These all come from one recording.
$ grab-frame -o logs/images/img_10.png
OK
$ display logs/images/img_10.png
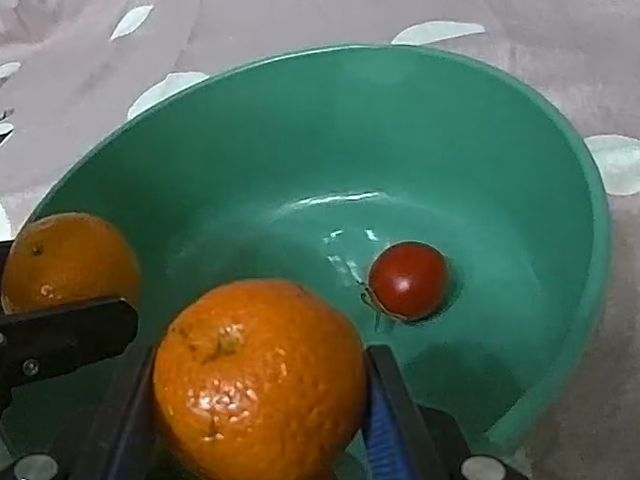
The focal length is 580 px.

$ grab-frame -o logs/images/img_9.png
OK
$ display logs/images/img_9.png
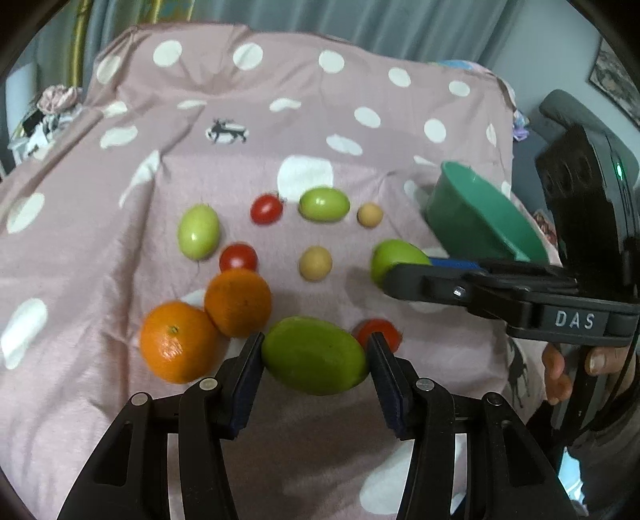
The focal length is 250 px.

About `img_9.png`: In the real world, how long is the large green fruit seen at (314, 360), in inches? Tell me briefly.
Measured along its longest side, the large green fruit seen at (314, 360) is about 1.9 in.

